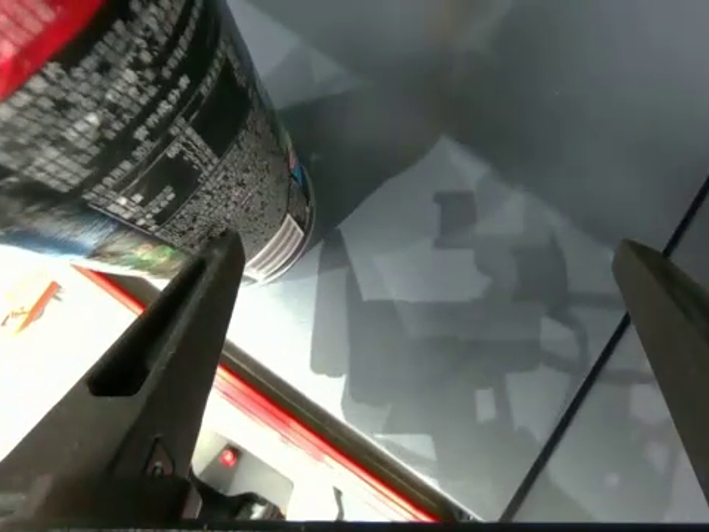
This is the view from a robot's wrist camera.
estimated depth of the spot at x=90, y=90: 6.8 centimetres
true distance the spot at x=624, y=198 to the spot at x=581, y=33: 8.0 centimetres
depth of the spot at x=372, y=232: 20.2 centimetres
the spot at x=624, y=198 z-depth: 19.7 centimetres
